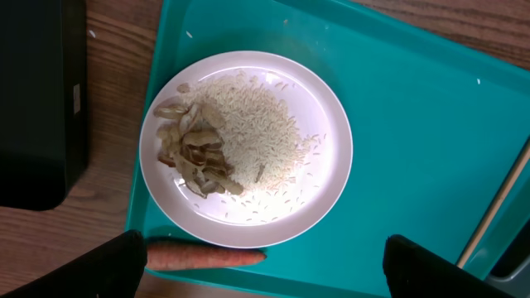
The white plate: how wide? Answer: 184 mm
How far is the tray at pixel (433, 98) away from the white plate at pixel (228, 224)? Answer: 234 mm
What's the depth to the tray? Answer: 251 mm
